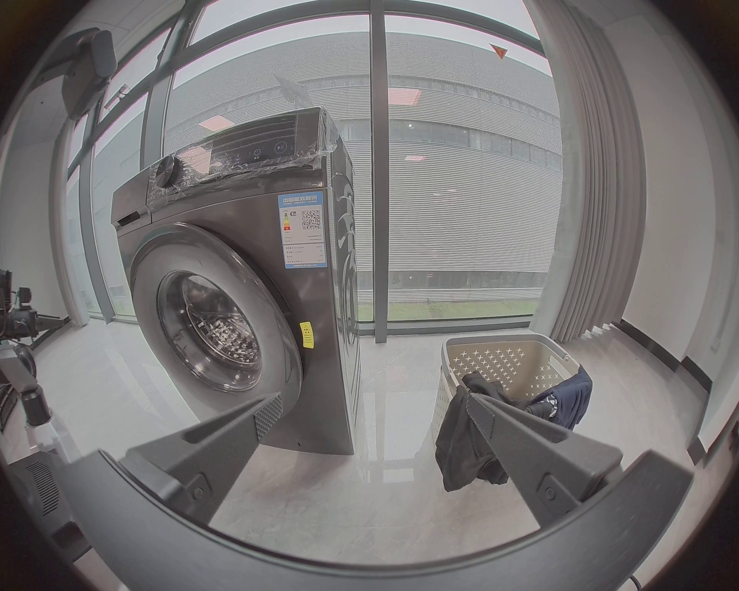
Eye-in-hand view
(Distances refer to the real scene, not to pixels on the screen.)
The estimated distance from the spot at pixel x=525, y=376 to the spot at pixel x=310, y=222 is 78.1 centimetres.
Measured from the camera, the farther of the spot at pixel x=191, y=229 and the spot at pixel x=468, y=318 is the spot at pixel x=468, y=318.
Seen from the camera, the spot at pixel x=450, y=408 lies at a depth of 36.3 centimetres.
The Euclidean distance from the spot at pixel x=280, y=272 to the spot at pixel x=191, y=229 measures 16.6 centimetres.
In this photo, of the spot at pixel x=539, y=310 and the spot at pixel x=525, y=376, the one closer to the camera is the spot at pixel x=525, y=376.
